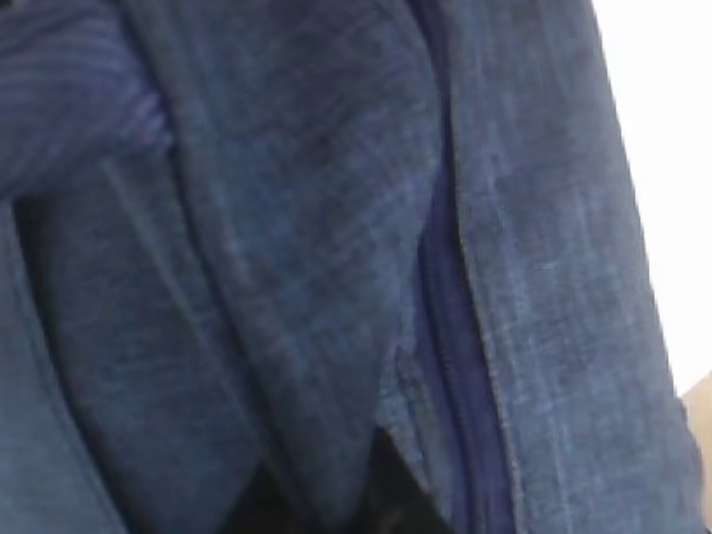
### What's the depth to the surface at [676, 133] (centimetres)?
about 43.7 centimetres

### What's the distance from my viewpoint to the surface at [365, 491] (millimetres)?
about 97 millimetres

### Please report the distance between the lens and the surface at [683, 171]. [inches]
about 17.2 inches

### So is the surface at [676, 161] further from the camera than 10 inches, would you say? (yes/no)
yes

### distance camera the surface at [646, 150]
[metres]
about 0.433 metres

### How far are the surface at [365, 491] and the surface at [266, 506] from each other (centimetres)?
about 1.2 centimetres

